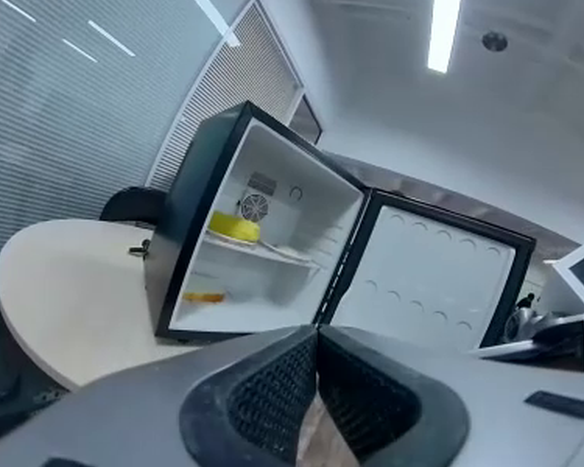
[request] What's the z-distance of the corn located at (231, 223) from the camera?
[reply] 501 millimeters.
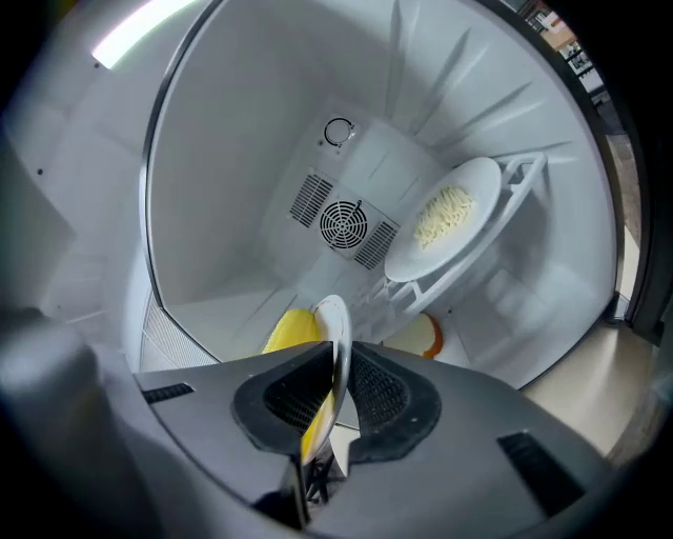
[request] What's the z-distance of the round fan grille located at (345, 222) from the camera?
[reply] 248 millimeters.
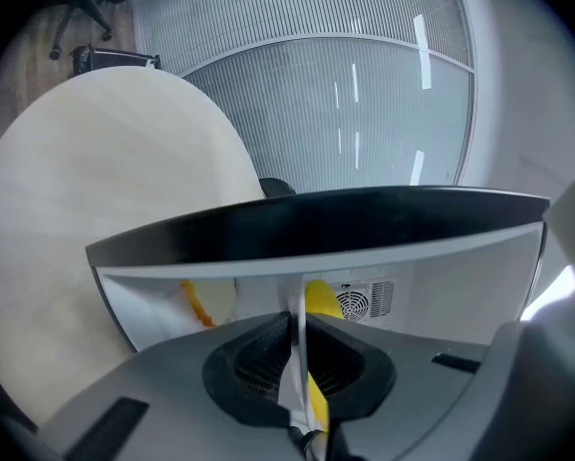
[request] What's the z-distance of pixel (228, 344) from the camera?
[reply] 58 millimeters.
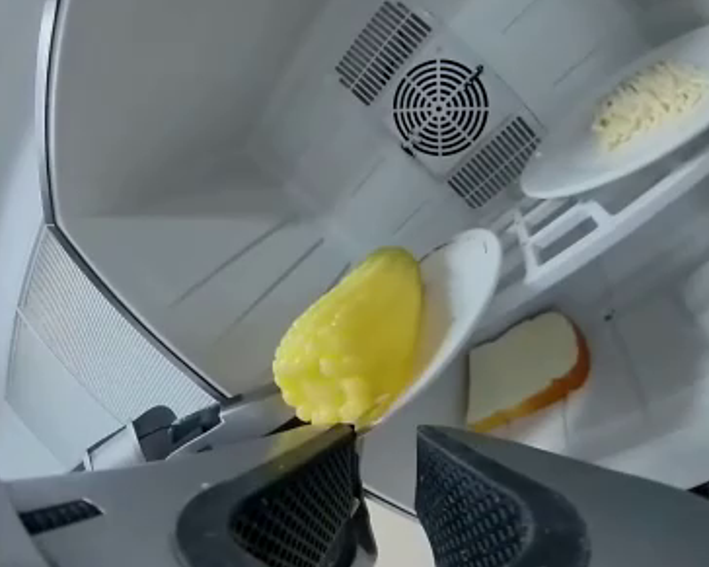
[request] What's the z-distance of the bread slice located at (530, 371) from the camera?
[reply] 238 millimeters.
